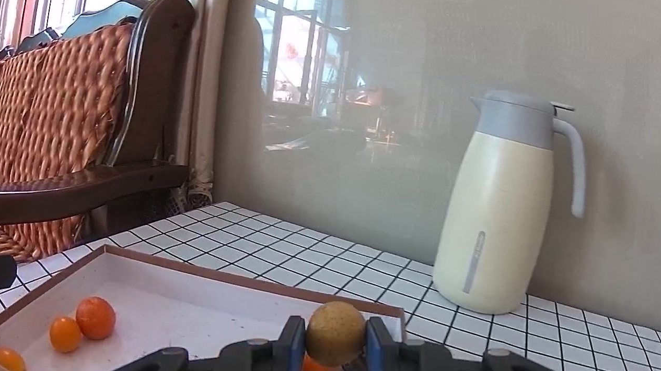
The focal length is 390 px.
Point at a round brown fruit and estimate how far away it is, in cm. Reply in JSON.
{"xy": [335, 334], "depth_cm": 13.4}
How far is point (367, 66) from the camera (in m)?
0.592
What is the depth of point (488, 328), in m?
0.430
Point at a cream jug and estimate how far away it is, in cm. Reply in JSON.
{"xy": [501, 213], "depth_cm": 42.1}
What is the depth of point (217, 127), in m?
0.754
